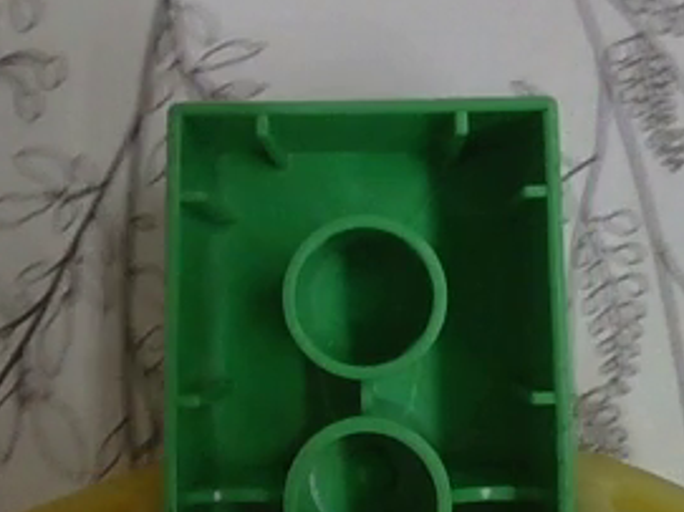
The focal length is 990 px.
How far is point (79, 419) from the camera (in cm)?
10.1
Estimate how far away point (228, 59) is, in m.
0.107
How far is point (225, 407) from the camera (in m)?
0.089
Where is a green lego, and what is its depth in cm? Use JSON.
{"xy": [372, 505], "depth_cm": 8.4}
